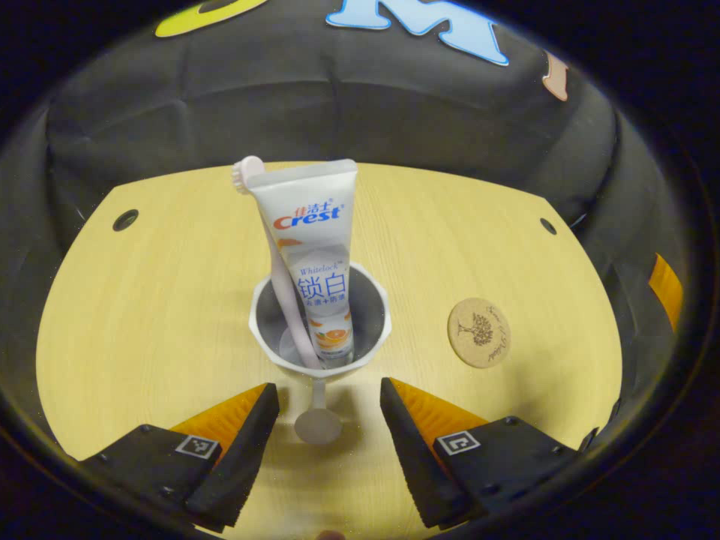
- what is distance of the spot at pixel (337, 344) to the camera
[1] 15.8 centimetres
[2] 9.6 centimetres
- 1
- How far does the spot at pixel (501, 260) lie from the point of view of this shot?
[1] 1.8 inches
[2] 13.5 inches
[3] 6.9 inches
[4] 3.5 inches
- 2
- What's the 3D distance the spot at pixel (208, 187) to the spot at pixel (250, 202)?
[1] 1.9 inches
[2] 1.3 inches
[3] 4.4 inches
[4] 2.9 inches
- 3
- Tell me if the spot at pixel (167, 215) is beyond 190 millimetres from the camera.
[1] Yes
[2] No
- 1
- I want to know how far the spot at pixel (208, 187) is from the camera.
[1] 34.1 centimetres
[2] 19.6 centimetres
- 1
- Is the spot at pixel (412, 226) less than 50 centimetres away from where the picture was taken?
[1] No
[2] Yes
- 2
